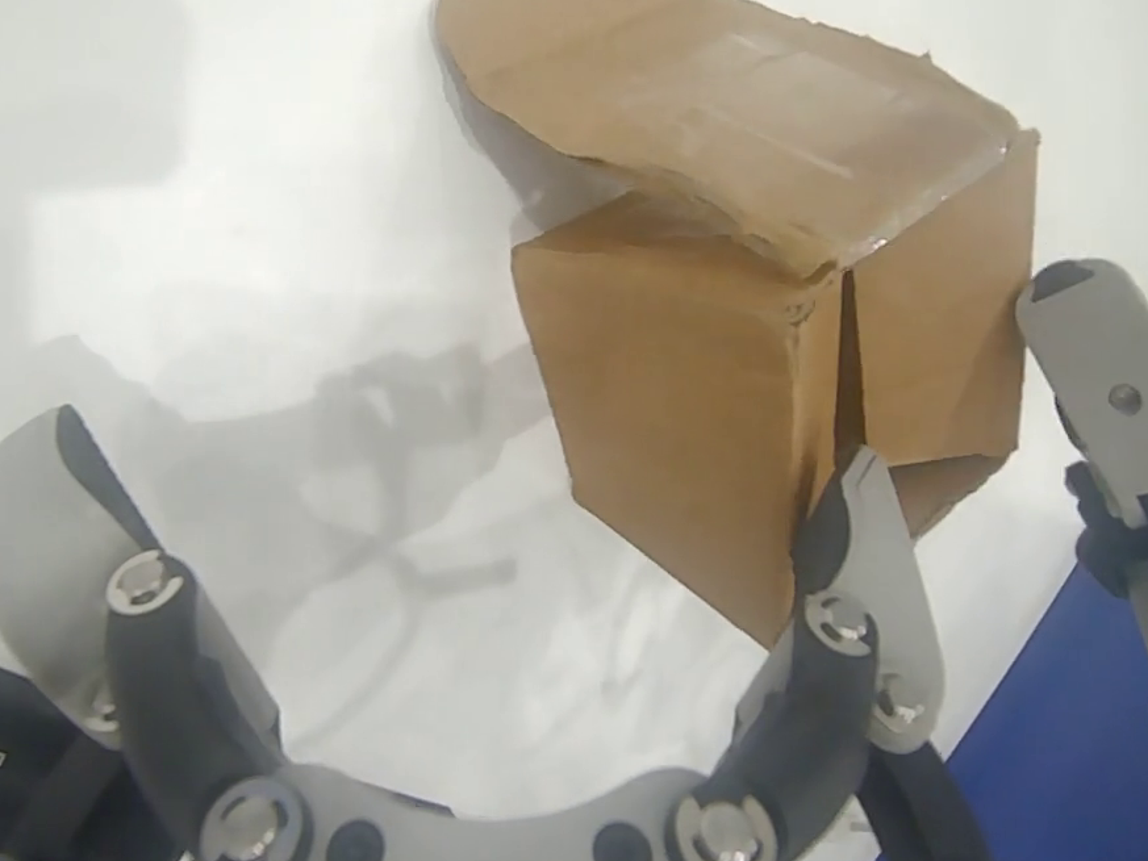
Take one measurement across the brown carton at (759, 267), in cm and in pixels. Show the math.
Real span: about 11.2 cm
Opposite edges: (531, 335), (1033, 187)
Span in the image = sqrt((1033 - 531)^2 + (335 - 187)^2) = 523 px
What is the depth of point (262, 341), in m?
0.14
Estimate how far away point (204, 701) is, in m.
0.07
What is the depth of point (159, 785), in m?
0.07
